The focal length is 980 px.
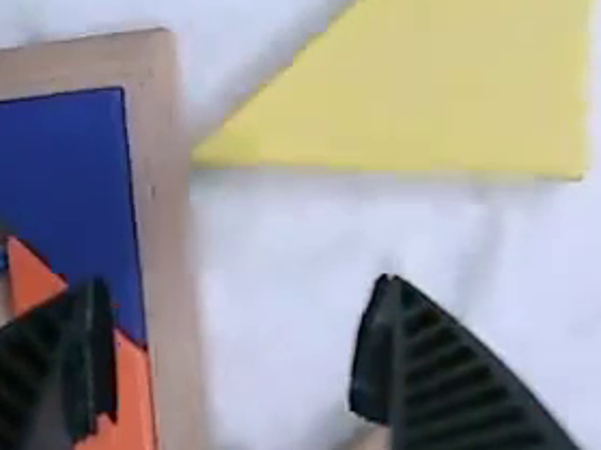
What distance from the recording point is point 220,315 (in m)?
0.192

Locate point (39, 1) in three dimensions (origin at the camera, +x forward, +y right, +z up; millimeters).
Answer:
(193, -53, 46)

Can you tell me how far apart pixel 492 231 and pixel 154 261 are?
0.062 meters

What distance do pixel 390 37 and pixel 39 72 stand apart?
0.222ft

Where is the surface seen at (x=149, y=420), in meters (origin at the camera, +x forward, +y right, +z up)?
(0.186, -0.028, -0.037)

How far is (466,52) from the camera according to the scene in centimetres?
17.7

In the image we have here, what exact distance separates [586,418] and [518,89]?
59 mm

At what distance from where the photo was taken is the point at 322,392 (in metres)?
0.191

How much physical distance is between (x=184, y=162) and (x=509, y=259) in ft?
0.200

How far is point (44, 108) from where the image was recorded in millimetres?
184

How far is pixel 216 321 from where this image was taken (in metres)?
0.192

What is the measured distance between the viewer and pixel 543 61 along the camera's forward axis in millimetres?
176

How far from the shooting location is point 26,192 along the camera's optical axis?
0.185 meters

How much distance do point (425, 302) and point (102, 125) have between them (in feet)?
0.272

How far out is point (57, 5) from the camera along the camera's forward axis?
0.192 m

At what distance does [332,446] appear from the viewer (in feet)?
0.628

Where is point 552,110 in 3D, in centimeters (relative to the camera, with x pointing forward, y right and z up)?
(17.6, 4.3, 2.0)

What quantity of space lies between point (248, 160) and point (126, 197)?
0.079 ft
